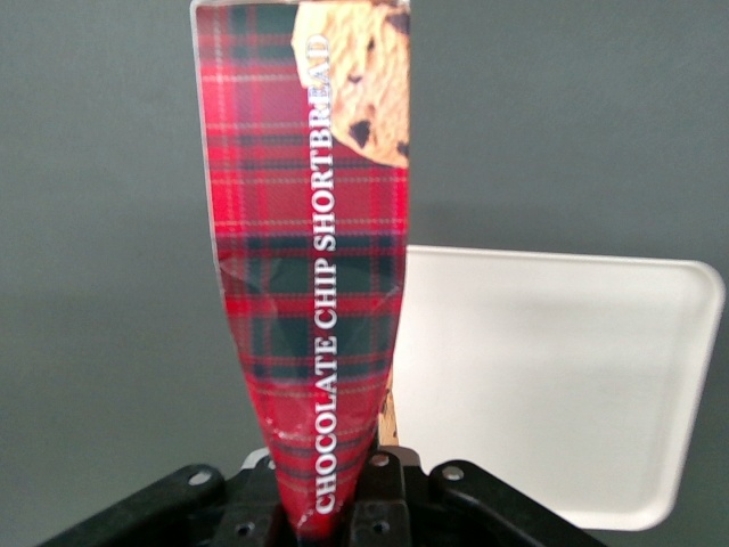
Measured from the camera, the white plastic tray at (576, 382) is 414 mm away.
